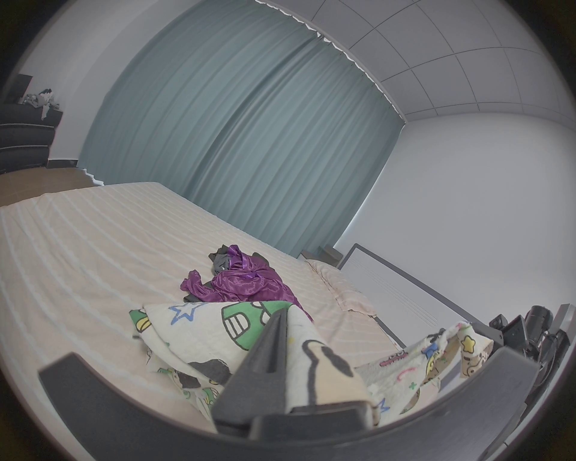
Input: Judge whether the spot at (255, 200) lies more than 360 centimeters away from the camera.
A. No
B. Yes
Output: A. No
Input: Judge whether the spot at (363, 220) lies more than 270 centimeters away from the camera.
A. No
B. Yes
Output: A. No
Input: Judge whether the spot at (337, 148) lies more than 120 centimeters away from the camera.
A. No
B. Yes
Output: B. Yes
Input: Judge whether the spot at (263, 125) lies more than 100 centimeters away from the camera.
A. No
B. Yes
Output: B. Yes
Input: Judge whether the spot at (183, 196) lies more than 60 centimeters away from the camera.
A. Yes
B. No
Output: A. Yes
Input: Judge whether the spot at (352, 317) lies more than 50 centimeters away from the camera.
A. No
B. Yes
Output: B. Yes
